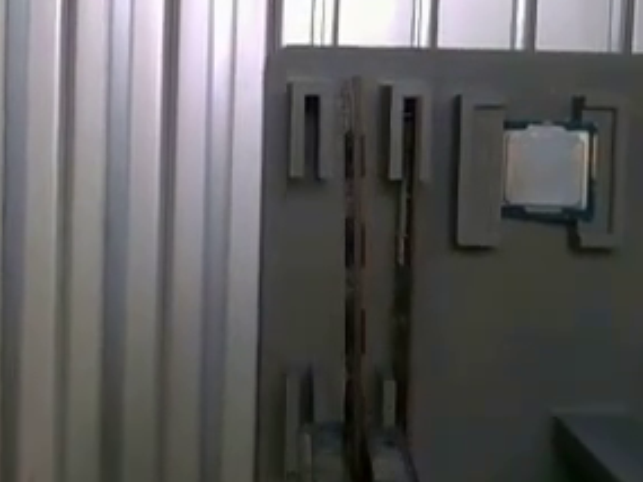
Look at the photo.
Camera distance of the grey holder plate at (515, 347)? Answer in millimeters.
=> Roughly 358mm.
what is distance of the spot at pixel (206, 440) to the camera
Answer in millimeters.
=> Roughly 358mm.
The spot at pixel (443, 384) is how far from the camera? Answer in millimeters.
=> Roughly 358mm.
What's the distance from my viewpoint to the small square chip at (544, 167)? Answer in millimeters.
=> Roughly 339mm.
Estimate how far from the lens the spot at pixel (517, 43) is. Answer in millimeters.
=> Roughly 345mm.
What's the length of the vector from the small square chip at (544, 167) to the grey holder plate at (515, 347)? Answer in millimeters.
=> Roughly 73mm.
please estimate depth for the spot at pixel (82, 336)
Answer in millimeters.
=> Roughly 349mm.
